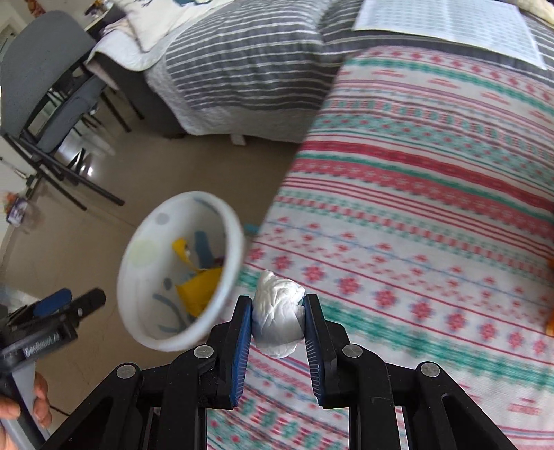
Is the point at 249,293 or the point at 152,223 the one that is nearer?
the point at 249,293

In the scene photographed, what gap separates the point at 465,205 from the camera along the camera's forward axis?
146mm

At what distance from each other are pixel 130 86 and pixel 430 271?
2.861 feet

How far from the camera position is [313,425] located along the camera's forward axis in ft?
0.381

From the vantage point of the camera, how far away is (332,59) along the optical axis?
0.301m

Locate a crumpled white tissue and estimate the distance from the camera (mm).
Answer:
[277,312], 101 mm

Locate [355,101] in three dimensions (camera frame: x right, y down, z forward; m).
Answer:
(0.091, -0.146, 0.231)

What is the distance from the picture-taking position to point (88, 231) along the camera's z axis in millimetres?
866

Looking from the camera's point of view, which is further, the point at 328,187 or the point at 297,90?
the point at 297,90

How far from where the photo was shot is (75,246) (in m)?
0.865

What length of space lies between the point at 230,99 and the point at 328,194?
43.7 cm

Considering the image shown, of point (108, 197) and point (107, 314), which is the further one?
point (108, 197)

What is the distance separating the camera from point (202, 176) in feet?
2.408

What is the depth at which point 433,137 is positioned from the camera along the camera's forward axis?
180mm

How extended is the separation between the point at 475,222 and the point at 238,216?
1.782 ft

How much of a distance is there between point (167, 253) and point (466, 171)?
381 mm

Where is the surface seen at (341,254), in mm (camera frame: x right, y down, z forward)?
(48, 19, 167)

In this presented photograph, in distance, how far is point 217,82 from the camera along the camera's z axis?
45.6 cm
